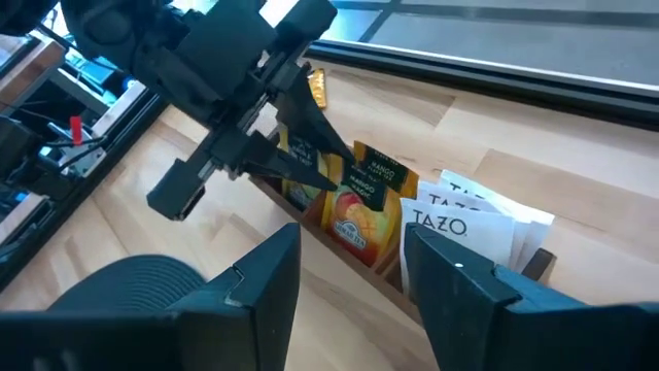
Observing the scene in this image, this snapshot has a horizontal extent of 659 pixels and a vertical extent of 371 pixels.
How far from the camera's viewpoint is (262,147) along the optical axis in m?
0.226

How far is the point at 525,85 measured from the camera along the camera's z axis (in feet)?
0.946

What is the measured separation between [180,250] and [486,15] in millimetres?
1730

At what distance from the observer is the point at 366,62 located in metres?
0.402

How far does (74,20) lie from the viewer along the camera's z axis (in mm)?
204

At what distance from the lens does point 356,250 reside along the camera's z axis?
0.260 metres

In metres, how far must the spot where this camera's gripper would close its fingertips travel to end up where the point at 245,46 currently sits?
0.132

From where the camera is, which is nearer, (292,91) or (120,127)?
(292,91)

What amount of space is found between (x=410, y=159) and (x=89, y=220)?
484 mm

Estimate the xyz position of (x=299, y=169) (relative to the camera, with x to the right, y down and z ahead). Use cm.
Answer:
(-2.1, -1.0, 24.4)

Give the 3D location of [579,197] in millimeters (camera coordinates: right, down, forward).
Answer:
(183, 10, 241)

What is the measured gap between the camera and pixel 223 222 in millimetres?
380

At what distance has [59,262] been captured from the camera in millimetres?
479

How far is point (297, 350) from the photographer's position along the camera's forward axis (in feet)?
0.890

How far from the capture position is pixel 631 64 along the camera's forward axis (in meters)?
1.171

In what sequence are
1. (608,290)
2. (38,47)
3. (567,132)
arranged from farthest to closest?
1. (38,47)
2. (567,132)
3. (608,290)

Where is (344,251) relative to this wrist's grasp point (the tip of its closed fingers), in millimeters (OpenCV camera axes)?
(2, 33, 145)

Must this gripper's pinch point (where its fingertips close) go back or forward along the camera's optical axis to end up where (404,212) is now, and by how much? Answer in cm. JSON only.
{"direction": "forward", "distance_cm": 11.2}

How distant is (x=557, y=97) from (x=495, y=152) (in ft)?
0.210

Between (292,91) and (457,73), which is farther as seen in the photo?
(457,73)

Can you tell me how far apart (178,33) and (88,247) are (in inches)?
15.81

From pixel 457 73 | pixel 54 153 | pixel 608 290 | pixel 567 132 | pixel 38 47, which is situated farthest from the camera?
pixel 38 47

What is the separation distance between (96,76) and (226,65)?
203.7 cm

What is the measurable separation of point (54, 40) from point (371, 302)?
152.5 centimetres

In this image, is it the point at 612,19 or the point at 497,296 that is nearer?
the point at 497,296

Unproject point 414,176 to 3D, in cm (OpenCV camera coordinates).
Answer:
(6.2, -0.5, 23.9)

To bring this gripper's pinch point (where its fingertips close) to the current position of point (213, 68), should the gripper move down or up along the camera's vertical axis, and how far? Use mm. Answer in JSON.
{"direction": "up", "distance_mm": 82}
